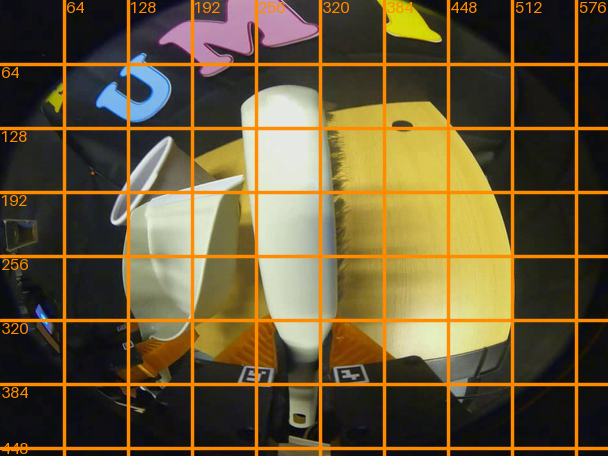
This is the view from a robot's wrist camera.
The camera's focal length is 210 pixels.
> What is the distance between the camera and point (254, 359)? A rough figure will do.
73 millimetres
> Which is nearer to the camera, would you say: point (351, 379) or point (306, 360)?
point (351, 379)
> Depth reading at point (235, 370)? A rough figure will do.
57 millimetres
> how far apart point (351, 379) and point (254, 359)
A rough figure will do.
44 millimetres
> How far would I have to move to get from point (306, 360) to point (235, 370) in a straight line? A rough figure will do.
48 millimetres
